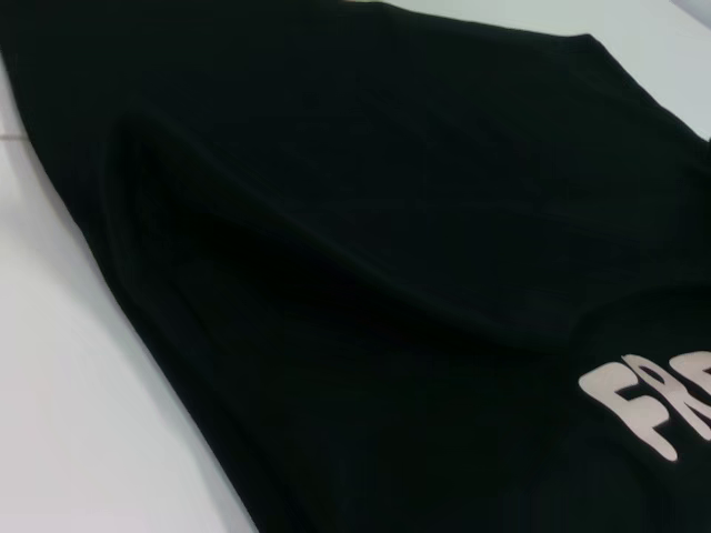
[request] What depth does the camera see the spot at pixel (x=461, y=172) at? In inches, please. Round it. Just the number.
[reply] 16
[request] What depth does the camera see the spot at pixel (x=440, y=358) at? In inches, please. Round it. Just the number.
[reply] 11
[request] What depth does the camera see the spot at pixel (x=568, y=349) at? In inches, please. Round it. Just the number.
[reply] 13
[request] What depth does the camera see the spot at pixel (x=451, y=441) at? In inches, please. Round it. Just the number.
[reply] 10
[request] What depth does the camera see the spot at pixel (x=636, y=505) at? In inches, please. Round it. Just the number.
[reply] 10
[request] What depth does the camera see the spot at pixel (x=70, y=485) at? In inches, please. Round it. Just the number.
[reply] 8
